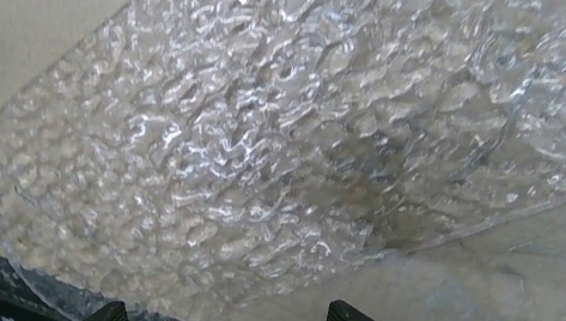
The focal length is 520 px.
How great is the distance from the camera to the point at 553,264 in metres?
0.160

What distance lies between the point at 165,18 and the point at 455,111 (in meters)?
0.097

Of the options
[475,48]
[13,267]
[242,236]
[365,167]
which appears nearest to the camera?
[475,48]

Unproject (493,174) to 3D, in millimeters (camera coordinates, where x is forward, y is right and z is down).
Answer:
(157, 61, 4)

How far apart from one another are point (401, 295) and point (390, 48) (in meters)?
0.082

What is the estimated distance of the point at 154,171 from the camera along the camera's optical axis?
0.641ft

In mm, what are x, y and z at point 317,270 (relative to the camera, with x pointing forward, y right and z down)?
(186, 12, 39)

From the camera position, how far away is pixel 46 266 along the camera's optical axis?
23.3 cm

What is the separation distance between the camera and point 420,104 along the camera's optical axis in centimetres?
15.7

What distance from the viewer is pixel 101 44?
0.185m

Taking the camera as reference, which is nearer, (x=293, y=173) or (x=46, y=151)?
(x=293, y=173)

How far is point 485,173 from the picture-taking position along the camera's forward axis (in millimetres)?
158

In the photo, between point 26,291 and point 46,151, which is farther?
point 26,291

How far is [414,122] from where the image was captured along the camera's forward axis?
0.522 ft

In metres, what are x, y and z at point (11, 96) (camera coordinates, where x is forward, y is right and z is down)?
(0.207, -0.113, -0.027)

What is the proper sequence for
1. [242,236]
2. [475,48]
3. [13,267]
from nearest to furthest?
[475,48], [242,236], [13,267]

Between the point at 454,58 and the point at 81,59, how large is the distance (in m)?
0.129

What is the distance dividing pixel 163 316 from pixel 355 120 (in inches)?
4.78

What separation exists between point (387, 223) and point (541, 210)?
44 millimetres

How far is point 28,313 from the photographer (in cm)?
25.1

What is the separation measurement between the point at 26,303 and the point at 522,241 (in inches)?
8.81

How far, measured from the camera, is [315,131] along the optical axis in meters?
0.170

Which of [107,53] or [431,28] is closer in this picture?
[431,28]
